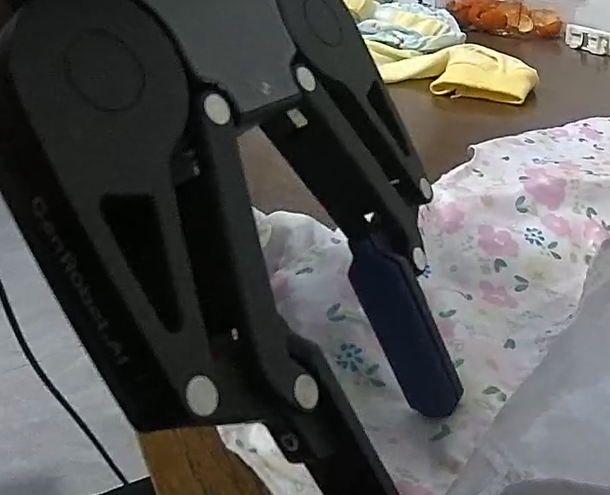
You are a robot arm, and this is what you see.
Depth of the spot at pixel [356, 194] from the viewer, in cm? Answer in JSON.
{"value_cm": 18.0}

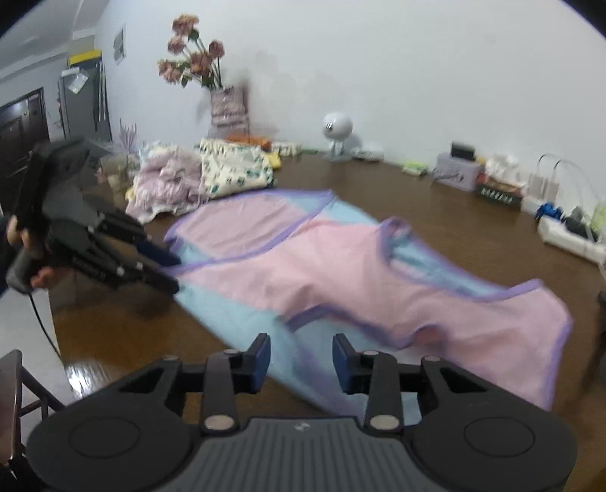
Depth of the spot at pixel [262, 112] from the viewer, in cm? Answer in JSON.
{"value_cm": 84.3}

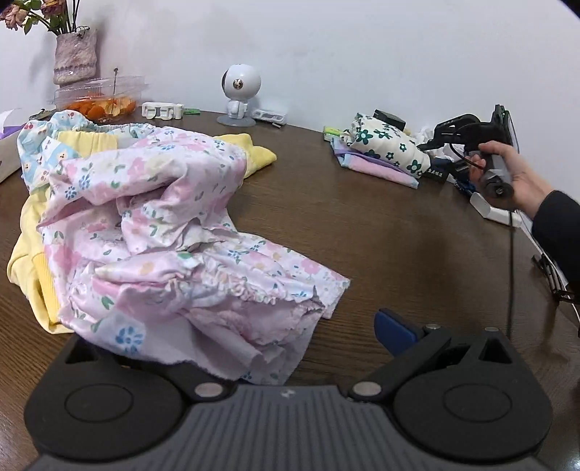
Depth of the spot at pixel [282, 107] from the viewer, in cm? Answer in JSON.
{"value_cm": 57.9}

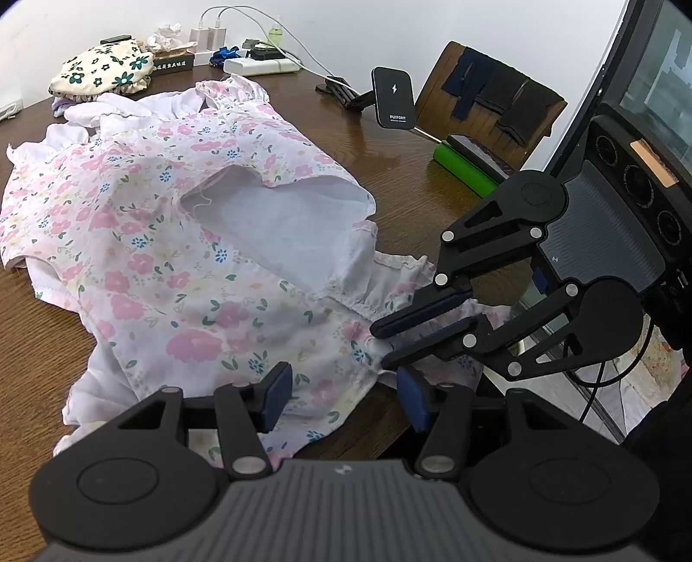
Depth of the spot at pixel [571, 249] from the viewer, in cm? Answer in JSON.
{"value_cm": 14.8}

